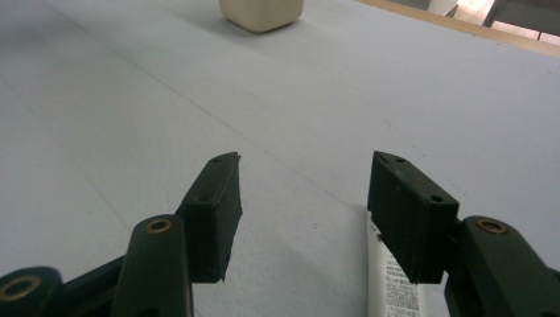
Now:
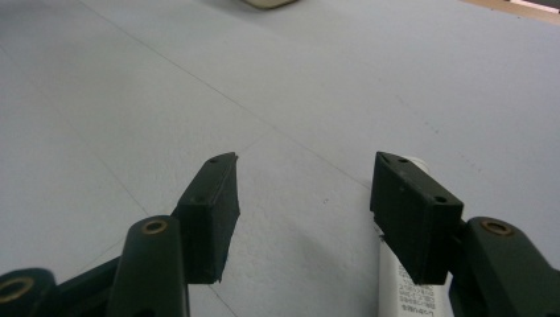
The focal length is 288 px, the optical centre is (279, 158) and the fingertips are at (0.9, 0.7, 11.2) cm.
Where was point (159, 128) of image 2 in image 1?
[151, 152]
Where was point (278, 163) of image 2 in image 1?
[268, 187]
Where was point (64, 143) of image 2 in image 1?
[54, 166]
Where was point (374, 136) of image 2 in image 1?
[362, 160]
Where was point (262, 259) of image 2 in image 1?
[252, 285]
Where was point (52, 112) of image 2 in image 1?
[43, 135]
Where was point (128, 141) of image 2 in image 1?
[120, 165]
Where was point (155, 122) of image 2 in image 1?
[147, 145]
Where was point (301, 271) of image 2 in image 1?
[291, 297]
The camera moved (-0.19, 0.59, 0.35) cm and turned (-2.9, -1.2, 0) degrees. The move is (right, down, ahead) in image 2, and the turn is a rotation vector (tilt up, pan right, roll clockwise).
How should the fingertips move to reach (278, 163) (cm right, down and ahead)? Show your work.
Match in image 1: (268, 187)
Lens distortion: small
Corrected for the turn = (268, 187) rotated by (2.9, 1.2, 0) degrees = (274, 172)
Shift in y = 172 - 163 = 9 px, too small to triangulate
Depth by eye ≈ 17.2 cm
Right of the camera = (x - centre x) × depth / focal length = (278 - 279) × 17.2 / 288 = -0.1 cm
Down from the camera = (y - centre y) × depth / focal length = (163 - 158) × 17.2 / 288 = 0.3 cm
Offset = (right, down, depth) - fingertips = (-0.1, 0.3, 17.2) - (0.9, 0.7, 11.2) = (-1.0, -0.4, 6.0) cm
Is that point where the fingertips would close? no
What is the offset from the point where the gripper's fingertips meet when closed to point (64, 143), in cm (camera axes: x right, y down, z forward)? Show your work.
Match in image 1: (54, 166)
Lens distortion: small
Corrected for the turn = (54, 166) rotated by (2.9, 1.2, 0) degrees = (64, 151)
Shift in y = 151 - 143 = 8 px, too small to triangulate
Depth by eye ≈ 18.2 cm
Right of the camera ≈ -13.8 cm
Down from the camera ≈ -0.9 cm
Offset = (right, down, depth) - fingertips = (-13.8, -0.9, 18.2) - (0.9, 0.7, 11.2) = (-14.7, -1.6, 7.0) cm
Is that point where the fingertips would close? no
